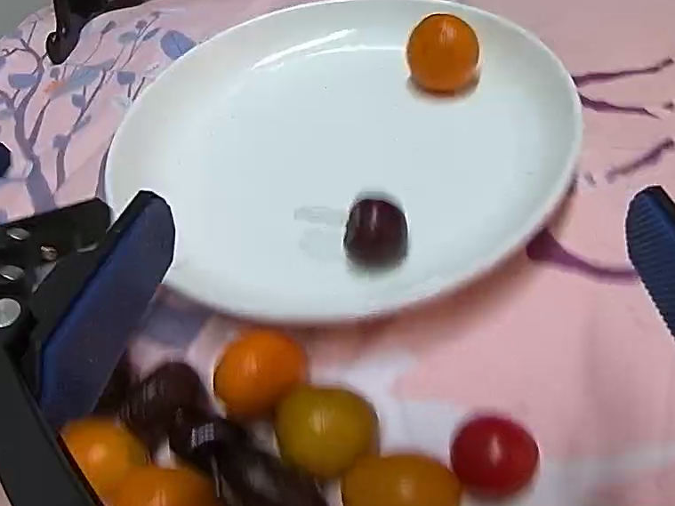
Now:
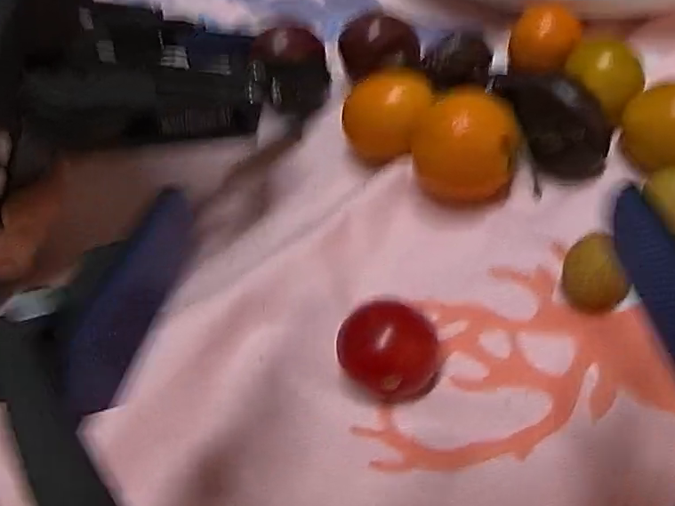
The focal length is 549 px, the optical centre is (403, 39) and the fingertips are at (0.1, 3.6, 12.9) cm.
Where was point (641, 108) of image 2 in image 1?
[362, 486]
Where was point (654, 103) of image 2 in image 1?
[379, 480]
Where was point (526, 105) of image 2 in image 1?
[227, 480]
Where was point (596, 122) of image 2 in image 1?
out of view
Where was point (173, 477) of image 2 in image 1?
out of view
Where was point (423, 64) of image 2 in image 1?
[127, 406]
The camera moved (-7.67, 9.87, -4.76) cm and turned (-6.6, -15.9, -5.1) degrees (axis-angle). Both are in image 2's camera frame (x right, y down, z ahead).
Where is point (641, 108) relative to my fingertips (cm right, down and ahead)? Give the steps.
In image 1: (362, 486)
Lens distortion: too large to triangulate
Depth by eye ≈ 18.9 cm
Right of the camera ≈ 8.8 cm
Down from the camera ≈ 2.5 cm
Offset = (right, down, depth) - fingertips = (8.8, 2.5, 18.9) - (0.1, 3.6, 12.9) = (8.7, -1.1, 6.0) cm
Is that point where the fingertips would close? no
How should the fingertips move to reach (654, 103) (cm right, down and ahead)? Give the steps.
In image 1: (379, 480)
Lens distortion: too large to triangulate
Depth by eye ≈ 18.6 cm
Right of the camera ≈ 9.2 cm
Down from the camera ≈ 2.4 cm
Offset = (right, down, depth) - fingertips = (9.2, 2.4, 18.6) - (0.1, 3.6, 12.9) = (9.1, -1.2, 5.7) cm
Is that point where the fingertips would close? no
